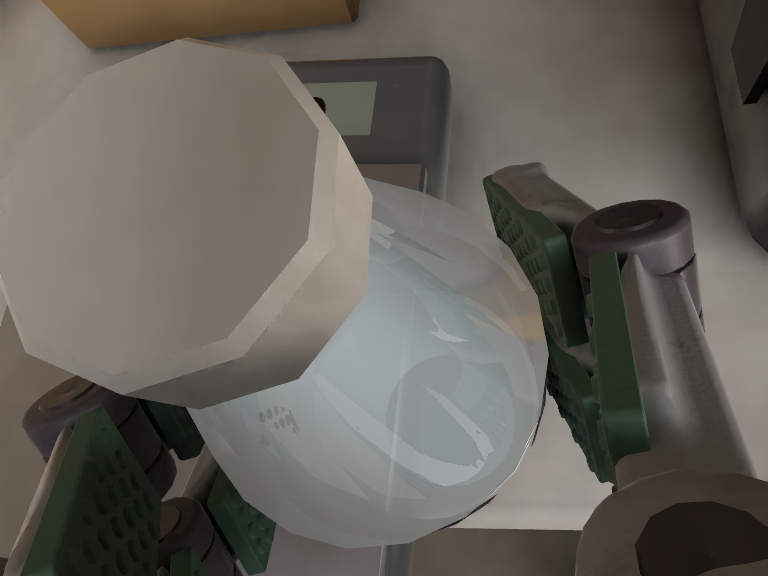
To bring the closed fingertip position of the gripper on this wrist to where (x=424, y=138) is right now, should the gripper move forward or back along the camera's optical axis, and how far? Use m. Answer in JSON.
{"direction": "forward", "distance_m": 0.189}

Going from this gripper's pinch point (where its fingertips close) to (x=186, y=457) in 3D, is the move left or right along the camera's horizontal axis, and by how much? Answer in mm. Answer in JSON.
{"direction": "left", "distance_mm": 35}

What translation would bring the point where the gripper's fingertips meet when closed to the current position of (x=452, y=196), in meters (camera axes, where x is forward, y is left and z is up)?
(0.229, -0.042, 0.069)

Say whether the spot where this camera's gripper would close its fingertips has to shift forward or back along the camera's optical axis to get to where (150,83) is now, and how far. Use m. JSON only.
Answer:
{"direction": "back", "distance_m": 0.082}

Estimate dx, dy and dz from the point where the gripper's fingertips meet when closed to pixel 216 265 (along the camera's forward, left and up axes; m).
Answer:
(-0.088, 0.012, 0.014)

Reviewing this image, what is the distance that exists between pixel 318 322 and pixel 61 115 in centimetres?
2.8

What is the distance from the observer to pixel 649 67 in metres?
0.36

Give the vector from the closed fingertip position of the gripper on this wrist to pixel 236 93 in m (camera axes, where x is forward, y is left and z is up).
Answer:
(-0.084, 0.011, 0.028)

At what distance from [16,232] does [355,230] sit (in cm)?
2.7

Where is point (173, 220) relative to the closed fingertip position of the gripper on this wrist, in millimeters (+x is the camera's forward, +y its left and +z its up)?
(-86, 15, 17)

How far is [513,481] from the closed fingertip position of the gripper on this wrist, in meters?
0.21

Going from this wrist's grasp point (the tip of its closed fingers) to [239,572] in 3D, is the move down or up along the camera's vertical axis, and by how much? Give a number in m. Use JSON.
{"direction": "down", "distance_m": 0.042}

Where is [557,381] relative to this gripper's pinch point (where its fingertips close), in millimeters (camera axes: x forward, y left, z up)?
(-14, -34, -6)

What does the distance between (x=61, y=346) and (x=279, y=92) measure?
24 mm

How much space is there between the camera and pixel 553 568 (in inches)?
35.62

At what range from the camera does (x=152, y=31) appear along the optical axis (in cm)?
42.9

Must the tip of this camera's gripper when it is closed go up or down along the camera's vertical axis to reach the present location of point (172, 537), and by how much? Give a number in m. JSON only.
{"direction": "down", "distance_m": 0.030}

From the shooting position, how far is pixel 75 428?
0.08 metres

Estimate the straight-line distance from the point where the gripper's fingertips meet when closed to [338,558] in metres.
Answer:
0.16

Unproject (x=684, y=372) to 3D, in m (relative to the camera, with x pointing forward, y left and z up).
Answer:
(0.058, -0.030, -0.008)
